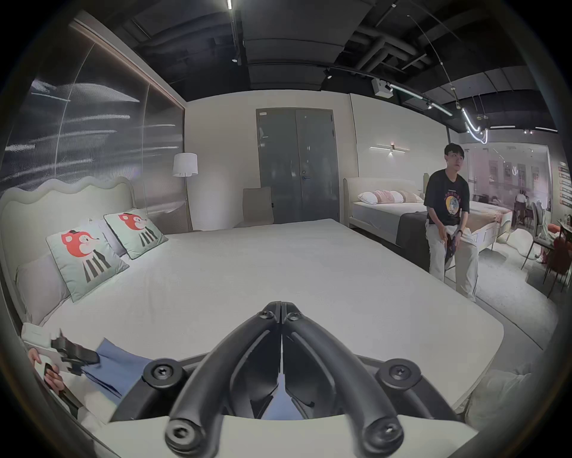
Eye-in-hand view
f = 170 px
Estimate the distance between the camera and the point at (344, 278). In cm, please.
54.0 cm, roughly.
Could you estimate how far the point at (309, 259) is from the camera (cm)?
Roughly 71.3 cm.
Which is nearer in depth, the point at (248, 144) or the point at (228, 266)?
The point at (228, 266).
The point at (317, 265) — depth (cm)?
That's 65.2 cm.
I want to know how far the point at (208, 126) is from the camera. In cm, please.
Looks like 249.3 cm.
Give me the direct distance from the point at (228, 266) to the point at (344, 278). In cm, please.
Looks like 47.2 cm.
